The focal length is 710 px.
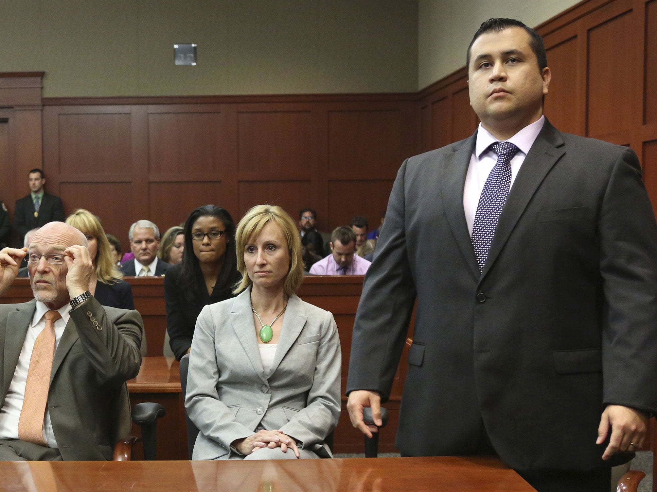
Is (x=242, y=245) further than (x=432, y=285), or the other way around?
(x=242, y=245)

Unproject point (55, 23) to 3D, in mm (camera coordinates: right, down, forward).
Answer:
(-3673, -2995, 9595)

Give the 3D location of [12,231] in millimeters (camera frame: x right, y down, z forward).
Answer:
(-4228, -191, 9555)

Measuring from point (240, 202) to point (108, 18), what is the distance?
9.97 feet

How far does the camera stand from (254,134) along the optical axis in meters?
9.88

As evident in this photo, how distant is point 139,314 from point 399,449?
48.1 inches

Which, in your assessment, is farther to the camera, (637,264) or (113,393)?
(113,393)

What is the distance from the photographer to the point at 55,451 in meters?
2.26

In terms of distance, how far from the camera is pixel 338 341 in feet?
8.16

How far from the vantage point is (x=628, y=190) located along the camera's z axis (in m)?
1.50

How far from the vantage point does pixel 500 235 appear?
151cm

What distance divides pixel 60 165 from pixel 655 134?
7.81 m

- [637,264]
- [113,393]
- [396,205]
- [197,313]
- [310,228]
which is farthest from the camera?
[310,228]

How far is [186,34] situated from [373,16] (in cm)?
255

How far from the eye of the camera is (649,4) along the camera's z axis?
4.64 meters

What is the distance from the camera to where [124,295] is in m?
3.65

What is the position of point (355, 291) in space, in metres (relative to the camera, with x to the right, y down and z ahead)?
(0.16, 0.27, 4.30)

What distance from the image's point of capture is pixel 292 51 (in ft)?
32.1

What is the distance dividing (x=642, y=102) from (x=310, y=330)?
3352mm

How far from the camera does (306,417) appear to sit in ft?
7.58

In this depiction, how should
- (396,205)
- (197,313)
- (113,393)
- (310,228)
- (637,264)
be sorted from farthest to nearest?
(310,228)
(197,313)
(113,393)
(396,205)
(637,264)

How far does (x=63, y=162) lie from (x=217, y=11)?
2.96 m

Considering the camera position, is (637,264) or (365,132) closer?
(637,264)
